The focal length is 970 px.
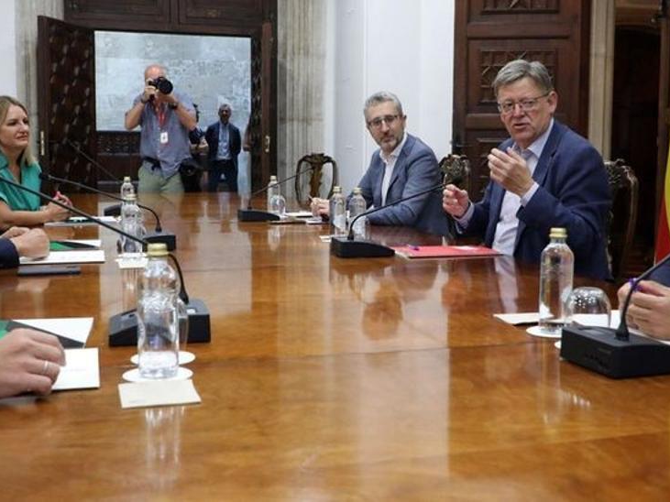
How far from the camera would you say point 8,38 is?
823 cm

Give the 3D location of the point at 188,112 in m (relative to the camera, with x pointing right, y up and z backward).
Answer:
(-1.18, 1.11, -7.80)

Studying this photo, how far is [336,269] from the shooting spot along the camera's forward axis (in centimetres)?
270

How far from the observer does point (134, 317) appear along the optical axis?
1735mm

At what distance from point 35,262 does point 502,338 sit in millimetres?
1580

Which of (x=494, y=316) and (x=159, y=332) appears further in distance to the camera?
(x=494, y=316)

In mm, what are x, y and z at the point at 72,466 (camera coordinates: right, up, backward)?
(-283, -233, -1045)

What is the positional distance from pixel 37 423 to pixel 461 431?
523 mm

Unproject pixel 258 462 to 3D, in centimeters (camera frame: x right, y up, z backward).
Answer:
(-8, -23, -107)

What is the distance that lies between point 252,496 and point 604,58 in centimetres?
679

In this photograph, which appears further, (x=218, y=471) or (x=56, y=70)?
(x=56, y=70)

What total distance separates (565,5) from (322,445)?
5.37 m

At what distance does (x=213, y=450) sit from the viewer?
1.11 meters

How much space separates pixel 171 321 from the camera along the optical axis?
151 centimetres

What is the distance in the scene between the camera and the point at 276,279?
2521 millimetres

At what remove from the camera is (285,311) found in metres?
2.05

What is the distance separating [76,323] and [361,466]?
0.98 m

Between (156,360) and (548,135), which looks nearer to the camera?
(156,360)

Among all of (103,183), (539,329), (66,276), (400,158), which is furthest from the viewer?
(103,183)

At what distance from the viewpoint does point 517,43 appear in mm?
6146

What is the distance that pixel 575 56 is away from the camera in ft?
19.7

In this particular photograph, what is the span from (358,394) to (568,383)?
12.2 inches

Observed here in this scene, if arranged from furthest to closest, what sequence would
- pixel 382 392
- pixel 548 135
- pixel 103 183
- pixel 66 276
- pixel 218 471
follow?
pixel 103 183 → pixel 548 135 → pixel 66 276 → pixel 382 392 → pixel 218 471
